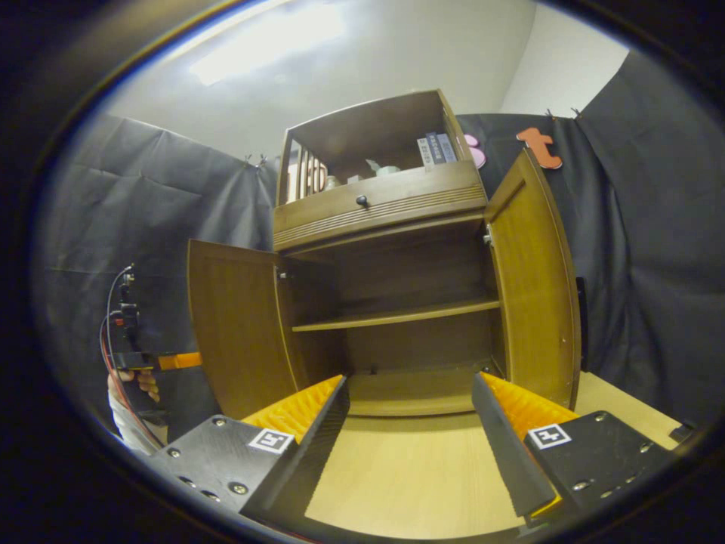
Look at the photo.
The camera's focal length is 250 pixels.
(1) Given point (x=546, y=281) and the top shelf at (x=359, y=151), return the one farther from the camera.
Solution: the top shelf at (x=359, y=151)
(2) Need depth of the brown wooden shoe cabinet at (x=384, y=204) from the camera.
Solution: ~54.1cm
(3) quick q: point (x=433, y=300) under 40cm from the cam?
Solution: no
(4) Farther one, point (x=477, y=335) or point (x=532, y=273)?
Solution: point (x=477, y=335)
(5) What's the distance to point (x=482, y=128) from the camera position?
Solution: ~83.2cm
